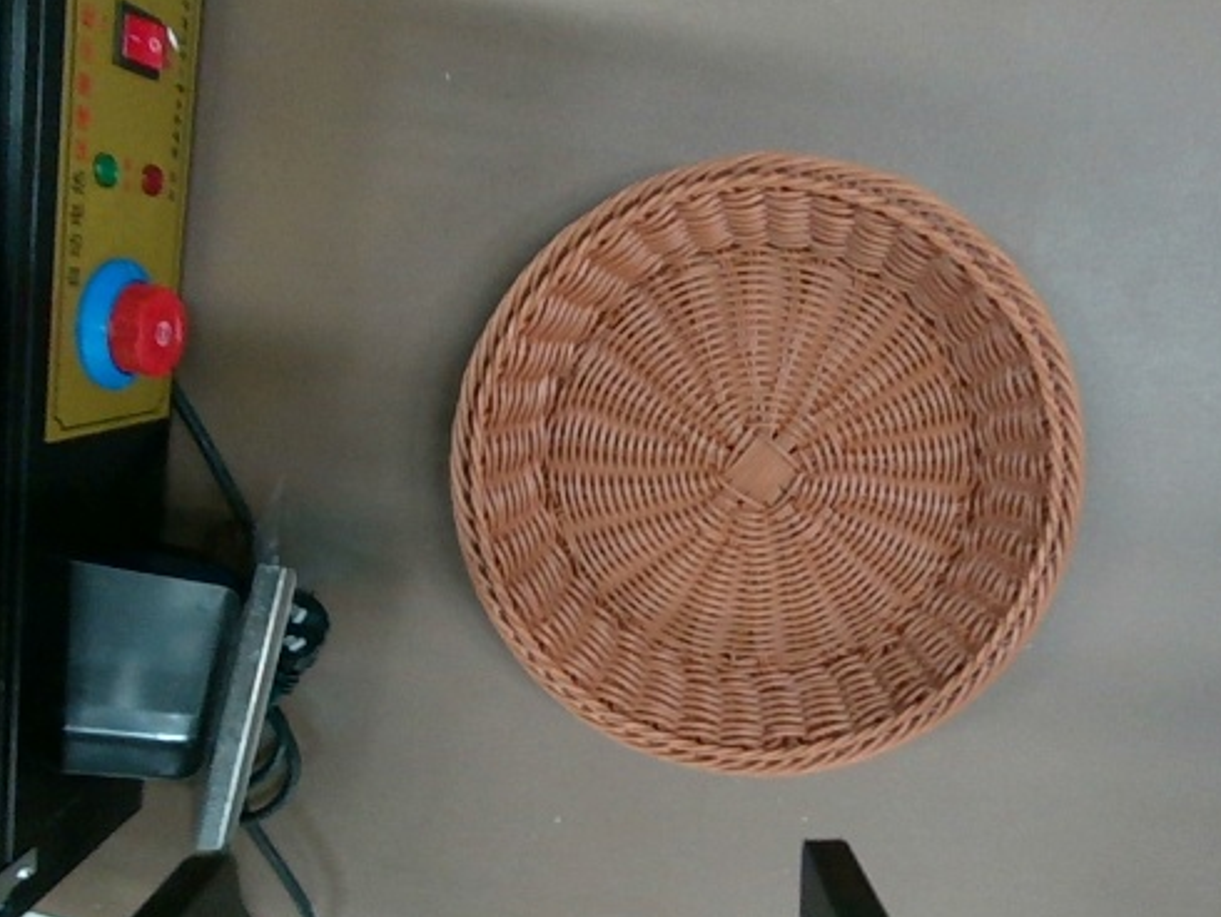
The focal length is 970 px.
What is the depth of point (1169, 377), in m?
0.487
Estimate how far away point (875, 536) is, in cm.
49.7
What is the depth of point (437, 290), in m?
0.489
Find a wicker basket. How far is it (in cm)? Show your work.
Pixel: (771, 439)
Edge pixels: (452, 464), (1080, 464)
Size in the image = 1080 - 452 = 628 px
Physical size ~ 29.1 cm
Distance from the camera = focal length * physical size / size in the image = 970 * 29.1 / 628 = 44.9 cm
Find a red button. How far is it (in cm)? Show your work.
Pixel: (150, 315)
Edge pixels: (147, 285), (147, 375)
Size in the image = 375 - 285 = 90 px
Physical size ~ 4.0 cm
Distance from the camera = focal length * physical size / size in the image = 970 * 4.0 / 90 = 43.1 cm
